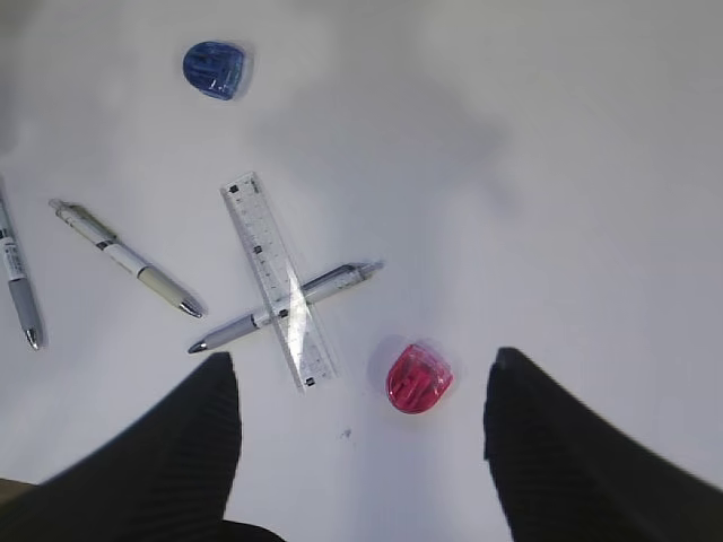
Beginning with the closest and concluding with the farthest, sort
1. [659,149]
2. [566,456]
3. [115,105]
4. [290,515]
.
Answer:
[566,456]
[659,149]
[290,515]
[115,105]

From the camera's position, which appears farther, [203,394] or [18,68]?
[18,68]

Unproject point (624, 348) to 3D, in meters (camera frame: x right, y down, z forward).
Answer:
(0.166, 0.063, 0.355)

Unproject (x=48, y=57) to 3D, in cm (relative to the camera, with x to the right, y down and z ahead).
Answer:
(-24.8, -15.2, 44.0)

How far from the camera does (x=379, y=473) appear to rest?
378 millimetres

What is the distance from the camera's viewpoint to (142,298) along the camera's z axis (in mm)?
414

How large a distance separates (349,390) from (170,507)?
0.310 metres

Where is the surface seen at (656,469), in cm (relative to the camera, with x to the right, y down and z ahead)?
(3.9, 2.9, 7.4)

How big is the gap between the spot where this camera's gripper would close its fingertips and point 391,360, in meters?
0.265

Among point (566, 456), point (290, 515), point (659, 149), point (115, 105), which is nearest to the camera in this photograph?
point (566, 456)

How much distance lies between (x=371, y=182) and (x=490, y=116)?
93mm

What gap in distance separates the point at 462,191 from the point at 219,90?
187 millimetres

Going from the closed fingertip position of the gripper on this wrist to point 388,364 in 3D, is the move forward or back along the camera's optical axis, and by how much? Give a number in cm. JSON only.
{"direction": "forward", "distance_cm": 26.0}

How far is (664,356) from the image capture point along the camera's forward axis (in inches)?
13.80

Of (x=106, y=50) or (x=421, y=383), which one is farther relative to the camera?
(x=106, y=50)

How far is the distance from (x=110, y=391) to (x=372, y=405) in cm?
19.7

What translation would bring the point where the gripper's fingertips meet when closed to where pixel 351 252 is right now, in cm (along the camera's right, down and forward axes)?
(-0.7, -2.3, 26.8)

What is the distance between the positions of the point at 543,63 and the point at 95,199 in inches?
13.39

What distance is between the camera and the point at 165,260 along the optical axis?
413 millimetres

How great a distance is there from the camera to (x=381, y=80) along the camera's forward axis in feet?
1.287

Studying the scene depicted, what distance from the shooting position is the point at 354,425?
0.383 metres

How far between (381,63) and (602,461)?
35.6 centimetres

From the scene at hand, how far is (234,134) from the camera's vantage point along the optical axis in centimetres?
40.9

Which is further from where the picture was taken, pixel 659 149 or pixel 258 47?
pixel 258 47

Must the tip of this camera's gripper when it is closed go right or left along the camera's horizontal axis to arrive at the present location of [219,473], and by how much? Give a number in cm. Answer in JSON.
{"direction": "left", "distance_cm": 2.6}

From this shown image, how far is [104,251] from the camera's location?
0.412m

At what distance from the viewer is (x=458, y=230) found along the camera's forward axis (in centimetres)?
37.8
